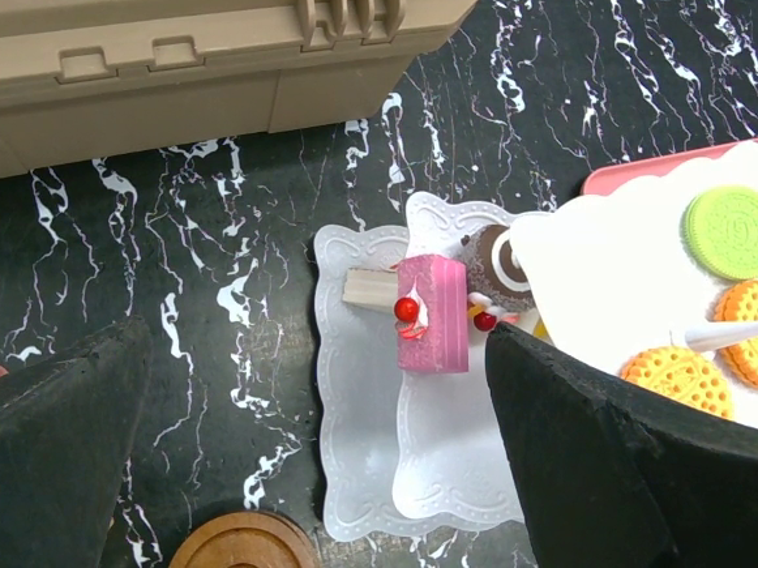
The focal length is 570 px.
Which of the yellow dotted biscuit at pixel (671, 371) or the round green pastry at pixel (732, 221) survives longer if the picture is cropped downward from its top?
the yellow dotted biscuit
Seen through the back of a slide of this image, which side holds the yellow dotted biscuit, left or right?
left
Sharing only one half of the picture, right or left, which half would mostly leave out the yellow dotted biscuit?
left
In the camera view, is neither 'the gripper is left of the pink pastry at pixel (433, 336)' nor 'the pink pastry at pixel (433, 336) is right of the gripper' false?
yes
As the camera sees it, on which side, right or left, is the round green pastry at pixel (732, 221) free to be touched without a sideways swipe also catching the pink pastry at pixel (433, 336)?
right
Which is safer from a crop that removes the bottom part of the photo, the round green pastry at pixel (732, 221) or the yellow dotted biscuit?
the round green pastry
